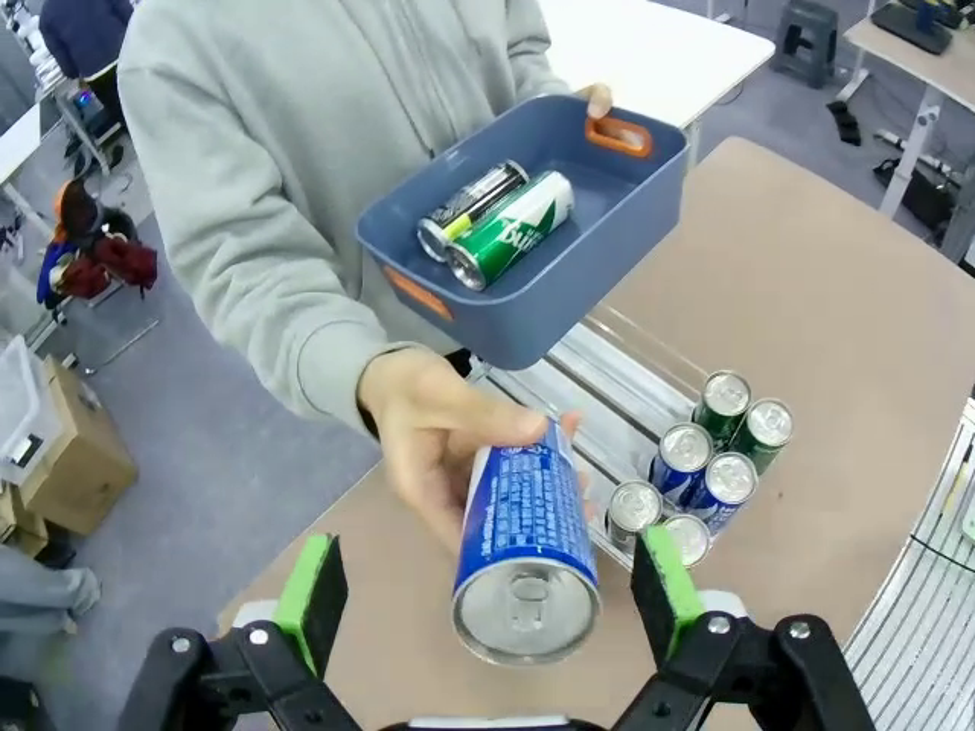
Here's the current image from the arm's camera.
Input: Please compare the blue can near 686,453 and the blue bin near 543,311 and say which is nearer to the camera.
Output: blue bin
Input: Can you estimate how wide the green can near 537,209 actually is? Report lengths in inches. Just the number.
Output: 2.0
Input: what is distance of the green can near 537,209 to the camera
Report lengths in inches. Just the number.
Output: 18.9
